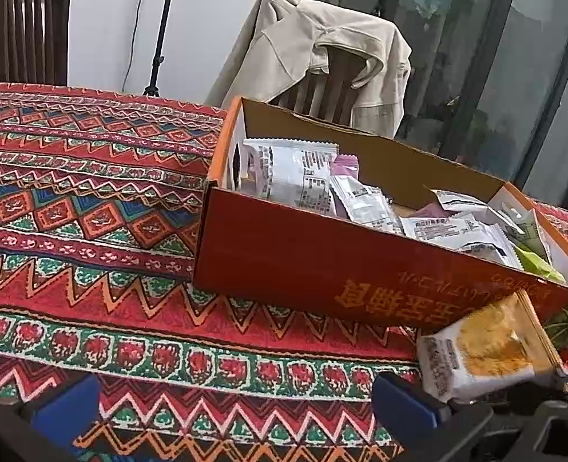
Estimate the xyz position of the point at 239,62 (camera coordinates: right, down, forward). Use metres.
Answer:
(-0.120, -0.501, 1.200)

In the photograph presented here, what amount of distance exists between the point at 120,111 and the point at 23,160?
0.640 ft

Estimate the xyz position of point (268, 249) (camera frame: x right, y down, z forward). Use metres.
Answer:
(-0.009, 0.010, 0.239)

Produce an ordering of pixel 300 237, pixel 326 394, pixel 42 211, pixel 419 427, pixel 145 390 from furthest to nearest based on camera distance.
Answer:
pixel 42 211, pixel 300 237, pixel 326 394, pixel 145 390, pixel 419 427

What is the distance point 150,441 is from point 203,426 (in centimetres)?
2.6

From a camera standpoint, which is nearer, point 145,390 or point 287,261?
point 145,390

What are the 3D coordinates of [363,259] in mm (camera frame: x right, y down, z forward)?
(46, 16, 243)

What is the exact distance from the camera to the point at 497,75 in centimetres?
206.4

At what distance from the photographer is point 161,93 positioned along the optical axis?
67.11 inches

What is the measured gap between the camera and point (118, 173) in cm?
36.1

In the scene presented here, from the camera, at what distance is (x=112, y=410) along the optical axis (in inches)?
6.56

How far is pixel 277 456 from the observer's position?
173 mm

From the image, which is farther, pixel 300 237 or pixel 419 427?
pixel 300 237

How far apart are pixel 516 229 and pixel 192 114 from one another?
0.427 meters

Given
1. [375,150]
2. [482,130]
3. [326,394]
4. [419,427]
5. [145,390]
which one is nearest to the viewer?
[419,427]

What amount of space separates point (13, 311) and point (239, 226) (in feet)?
0.438

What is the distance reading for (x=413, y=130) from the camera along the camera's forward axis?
92.70 inches

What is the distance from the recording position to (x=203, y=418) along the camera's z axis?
18.0cm

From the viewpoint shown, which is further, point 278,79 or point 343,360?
point 278,79

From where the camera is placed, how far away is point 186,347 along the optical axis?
0.700 feet

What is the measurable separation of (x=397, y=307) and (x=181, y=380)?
14.3 centimetres

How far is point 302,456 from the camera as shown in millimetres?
176

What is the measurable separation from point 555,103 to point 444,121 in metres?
0.750
